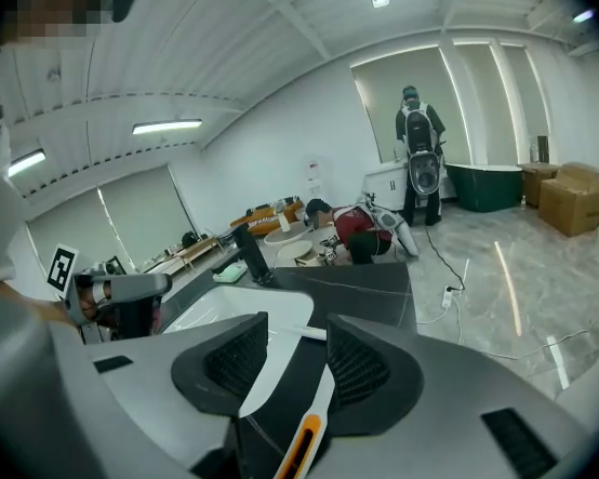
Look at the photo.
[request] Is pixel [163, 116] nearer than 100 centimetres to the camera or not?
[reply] Nope.
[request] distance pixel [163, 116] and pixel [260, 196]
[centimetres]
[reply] 258.2 centimetres.
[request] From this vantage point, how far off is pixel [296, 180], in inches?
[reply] 125.0 inches.
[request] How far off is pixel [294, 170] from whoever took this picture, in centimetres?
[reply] 309.5 centimetres.
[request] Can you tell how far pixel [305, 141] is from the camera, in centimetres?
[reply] 272.7 centimetres.
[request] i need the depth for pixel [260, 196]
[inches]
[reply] 148.1 inches.
